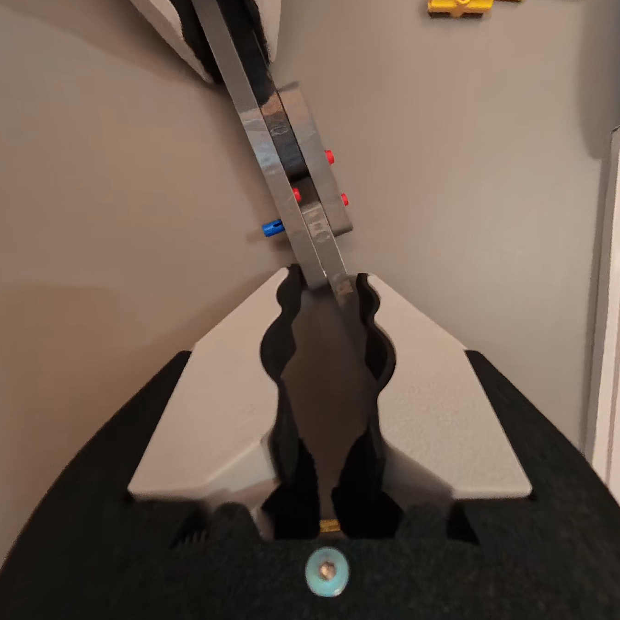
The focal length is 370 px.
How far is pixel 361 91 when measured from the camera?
0.494 ft

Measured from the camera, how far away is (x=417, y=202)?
152mm

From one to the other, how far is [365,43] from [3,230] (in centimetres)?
16.1

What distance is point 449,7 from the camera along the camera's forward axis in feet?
0.47

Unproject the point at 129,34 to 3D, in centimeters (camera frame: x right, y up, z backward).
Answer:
(-6.9, 10.6, -15.1)

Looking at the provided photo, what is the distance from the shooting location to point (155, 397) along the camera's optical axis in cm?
8.4

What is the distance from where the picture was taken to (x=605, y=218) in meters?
0.15

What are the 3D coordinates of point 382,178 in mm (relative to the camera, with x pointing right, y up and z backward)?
(31, 54, -152)

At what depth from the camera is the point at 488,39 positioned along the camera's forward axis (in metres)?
0.15

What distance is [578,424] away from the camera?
0.15m

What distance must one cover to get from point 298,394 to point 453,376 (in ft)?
0.28

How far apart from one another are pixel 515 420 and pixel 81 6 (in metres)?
0.20

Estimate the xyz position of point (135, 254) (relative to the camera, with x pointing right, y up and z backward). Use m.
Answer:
(-0.069, 0.022, -0.155)

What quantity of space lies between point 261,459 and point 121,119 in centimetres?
14.6

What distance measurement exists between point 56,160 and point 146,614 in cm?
16.3

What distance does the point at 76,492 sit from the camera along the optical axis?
65 mm

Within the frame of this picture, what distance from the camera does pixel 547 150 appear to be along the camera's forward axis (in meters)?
0.15
